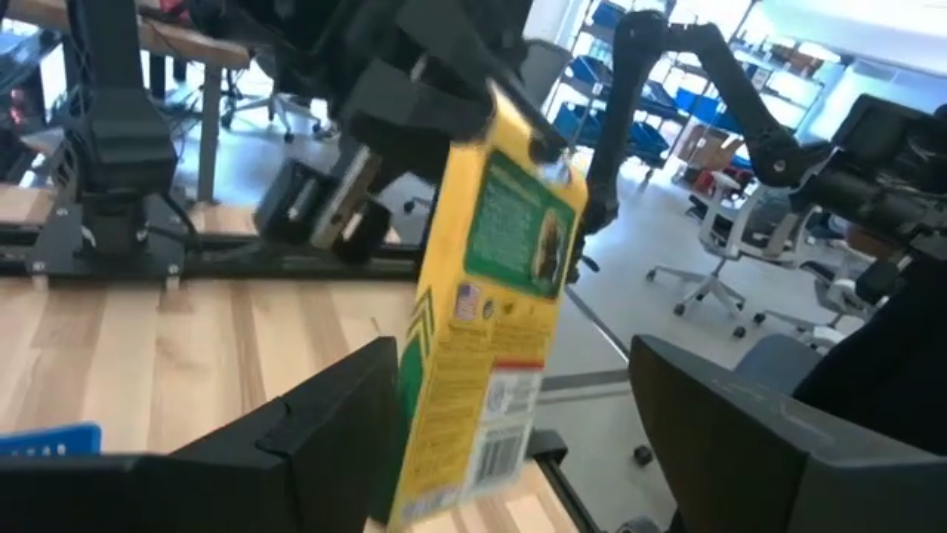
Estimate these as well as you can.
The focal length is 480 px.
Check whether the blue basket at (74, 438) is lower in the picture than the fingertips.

Yes

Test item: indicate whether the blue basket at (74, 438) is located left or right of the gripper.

Left

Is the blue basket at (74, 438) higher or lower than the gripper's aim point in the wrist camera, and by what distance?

5.6 inches down

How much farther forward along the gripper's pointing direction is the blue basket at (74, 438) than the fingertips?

Approximately 5.7 inches

